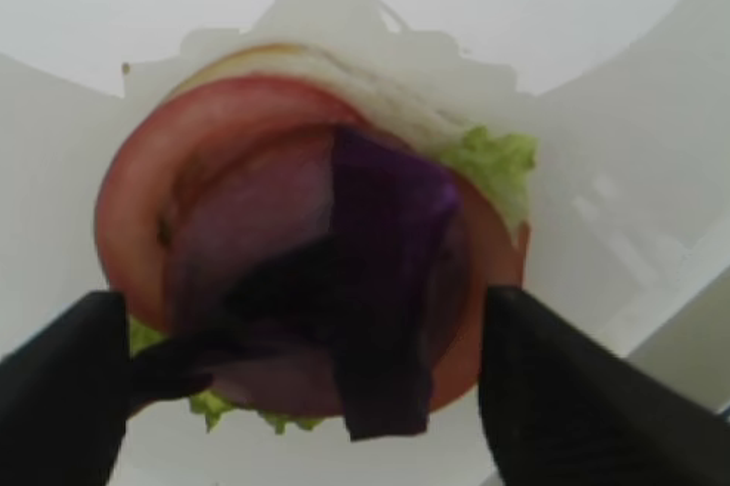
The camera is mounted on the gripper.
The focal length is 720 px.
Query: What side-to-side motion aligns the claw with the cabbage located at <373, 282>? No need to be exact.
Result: Estimate: 0.01 m right.
